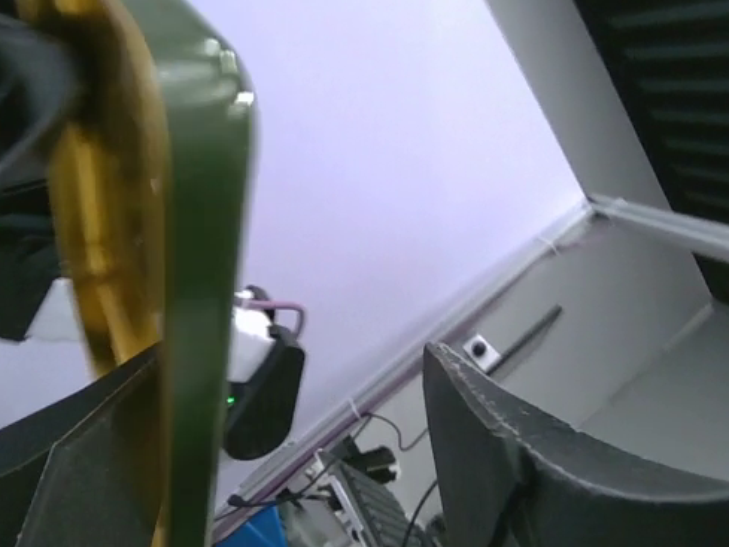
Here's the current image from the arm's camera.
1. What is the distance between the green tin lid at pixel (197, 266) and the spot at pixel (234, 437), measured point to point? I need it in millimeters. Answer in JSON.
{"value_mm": 432}
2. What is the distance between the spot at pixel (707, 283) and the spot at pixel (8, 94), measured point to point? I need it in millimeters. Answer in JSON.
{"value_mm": 3915}
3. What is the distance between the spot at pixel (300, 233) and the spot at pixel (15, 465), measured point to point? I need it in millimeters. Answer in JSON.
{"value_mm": 756}
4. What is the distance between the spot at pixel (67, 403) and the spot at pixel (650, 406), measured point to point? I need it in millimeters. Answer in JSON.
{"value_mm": 3600}
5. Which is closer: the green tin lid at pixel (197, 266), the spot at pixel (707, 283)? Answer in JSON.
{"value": "green tin lid at pixel (197, 266)"}
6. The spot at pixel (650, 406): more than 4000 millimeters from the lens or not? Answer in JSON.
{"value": false}
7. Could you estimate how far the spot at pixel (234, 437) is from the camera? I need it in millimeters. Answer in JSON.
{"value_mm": 485}
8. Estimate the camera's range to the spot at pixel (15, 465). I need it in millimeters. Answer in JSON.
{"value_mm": 71}
